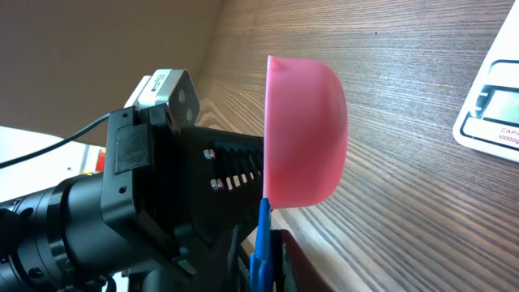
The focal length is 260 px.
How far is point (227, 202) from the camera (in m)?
0.129
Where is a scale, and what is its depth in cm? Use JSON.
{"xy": [485, 130], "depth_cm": 18.2}
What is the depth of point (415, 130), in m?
0.239
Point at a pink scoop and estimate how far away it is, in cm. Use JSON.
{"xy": [305, 100], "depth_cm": 10.7}
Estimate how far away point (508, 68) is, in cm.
17.6
